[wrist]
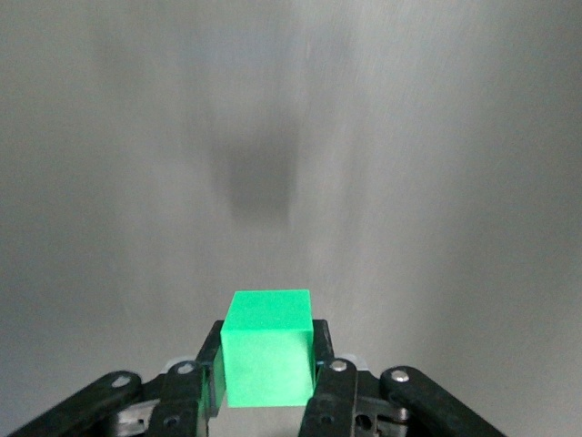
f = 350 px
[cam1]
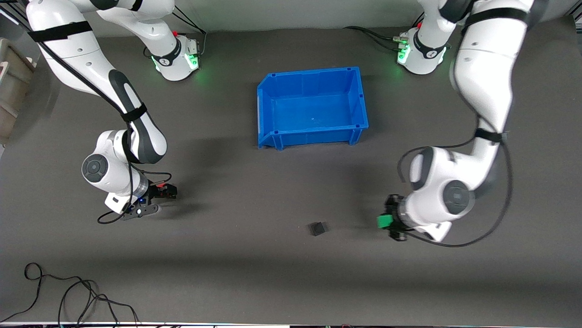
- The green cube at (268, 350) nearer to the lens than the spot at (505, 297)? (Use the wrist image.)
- yes
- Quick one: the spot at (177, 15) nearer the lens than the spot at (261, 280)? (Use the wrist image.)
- yes
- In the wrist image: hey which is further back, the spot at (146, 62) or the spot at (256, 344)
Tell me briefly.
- The spot at (146, 62).
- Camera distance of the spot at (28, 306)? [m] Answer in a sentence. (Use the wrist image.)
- The camera is 0.257 m from the spot at (28, 306).
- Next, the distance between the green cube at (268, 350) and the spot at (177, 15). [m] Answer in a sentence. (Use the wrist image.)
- It comes to 0.185 m.
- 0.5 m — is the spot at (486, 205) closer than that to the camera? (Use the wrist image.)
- yes
